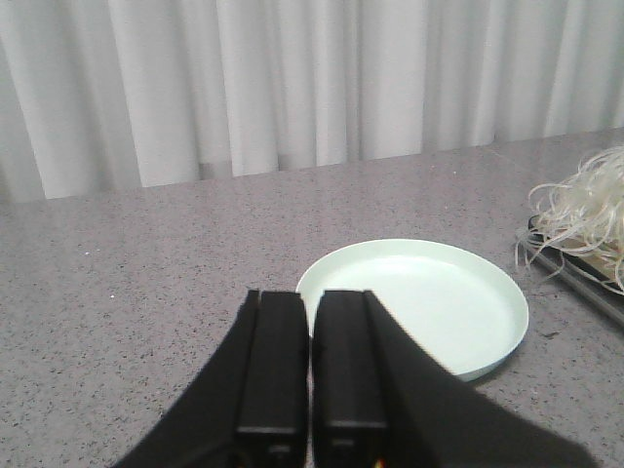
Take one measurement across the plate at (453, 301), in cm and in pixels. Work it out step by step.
Actual size ≈ 18.3 cm
Opposite edges: (312, 265), (524, 334)
Apparent size = √((524 - 312)² + (334 - 265)²) = 223 px
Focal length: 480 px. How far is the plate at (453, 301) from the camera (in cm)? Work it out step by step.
Depth = focal length × actual size / apparent size = 480 × 18.3 / 223 = 39.4 cm
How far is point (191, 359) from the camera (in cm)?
36.7
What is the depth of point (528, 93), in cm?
79.0
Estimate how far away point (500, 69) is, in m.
0.749
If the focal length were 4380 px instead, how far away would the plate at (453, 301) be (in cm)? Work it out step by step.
Depth = focal length × actual size / apparent size = 4380 × 18.3 / 223 = 359.4 cm
